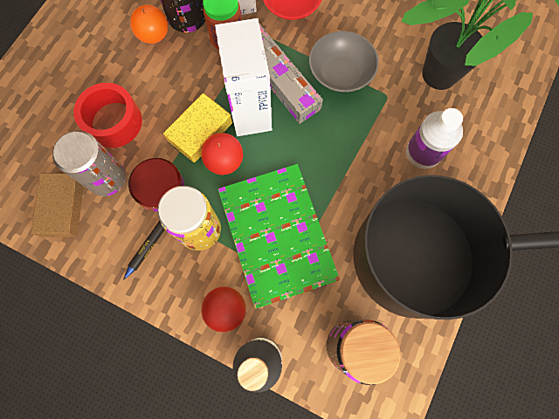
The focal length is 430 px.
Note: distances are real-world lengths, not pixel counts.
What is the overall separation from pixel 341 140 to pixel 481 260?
29.9 centimetres

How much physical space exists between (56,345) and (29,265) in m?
0.315

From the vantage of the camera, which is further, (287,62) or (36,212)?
(287,62)

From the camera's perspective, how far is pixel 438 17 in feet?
1.980

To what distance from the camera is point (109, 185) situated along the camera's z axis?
684 mm

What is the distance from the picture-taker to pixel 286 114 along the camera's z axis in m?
0.757

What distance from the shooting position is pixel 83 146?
2.006ft

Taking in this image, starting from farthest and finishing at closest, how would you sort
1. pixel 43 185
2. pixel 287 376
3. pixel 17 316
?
pixel 17 316
pixel 43 185
pixel 287 376

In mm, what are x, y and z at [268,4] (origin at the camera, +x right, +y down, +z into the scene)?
(-20, -384, 800)

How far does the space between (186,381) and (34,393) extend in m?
0.524

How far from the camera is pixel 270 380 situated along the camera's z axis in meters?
0.491

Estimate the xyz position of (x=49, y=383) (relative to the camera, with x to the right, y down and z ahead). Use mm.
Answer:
(-799, 605, 1480)

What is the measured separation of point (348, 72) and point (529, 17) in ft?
0.945

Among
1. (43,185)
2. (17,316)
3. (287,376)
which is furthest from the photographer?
(17,316)

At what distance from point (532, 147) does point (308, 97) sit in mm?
1378

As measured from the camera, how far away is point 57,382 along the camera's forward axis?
148.0 cm

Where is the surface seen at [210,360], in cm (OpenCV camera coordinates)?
(-24.4, 53.0, 149.9)

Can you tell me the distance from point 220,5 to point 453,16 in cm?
44.4

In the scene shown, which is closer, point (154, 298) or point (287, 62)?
point (154, 298)

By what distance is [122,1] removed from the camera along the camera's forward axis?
822 millimetres

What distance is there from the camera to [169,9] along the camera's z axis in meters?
0.743

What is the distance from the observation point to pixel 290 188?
709 mm
